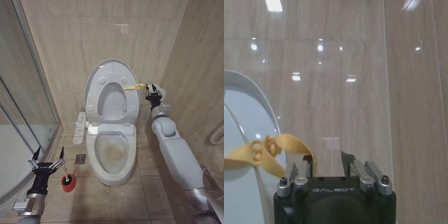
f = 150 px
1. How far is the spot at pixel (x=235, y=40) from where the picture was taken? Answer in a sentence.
Along the camera's viewing axis, the spot at pixel (x=235, y=40) is 22.3in out.
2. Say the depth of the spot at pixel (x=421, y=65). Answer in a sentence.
The spot at pixel (x=421, y=65) sits 16.5in from the camera.
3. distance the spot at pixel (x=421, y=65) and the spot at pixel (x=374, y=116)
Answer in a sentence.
A string stretched from the spot at pixel (x=421, y=65) to the spot at pixel (x=374, y=116) would measure 7.2in.
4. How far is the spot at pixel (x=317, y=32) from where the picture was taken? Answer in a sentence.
The camera sees the spot at pixel (x=317, y=32) at a depth of 23.7in.
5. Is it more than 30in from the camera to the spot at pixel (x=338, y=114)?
No
